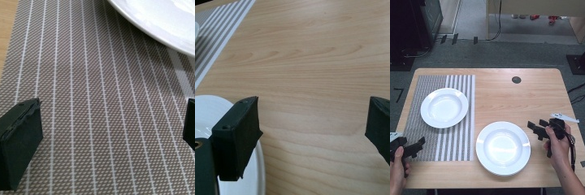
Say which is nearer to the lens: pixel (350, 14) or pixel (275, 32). pixel (350, 14)
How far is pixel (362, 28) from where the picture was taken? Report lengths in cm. 21.5cm
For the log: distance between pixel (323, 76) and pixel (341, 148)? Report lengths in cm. 8.4cm
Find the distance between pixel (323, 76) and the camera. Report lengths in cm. 20.0cm
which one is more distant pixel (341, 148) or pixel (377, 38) pixel (377, 38)
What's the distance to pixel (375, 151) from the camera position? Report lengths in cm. 13.7cm
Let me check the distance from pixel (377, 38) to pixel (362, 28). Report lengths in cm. 2.8cm
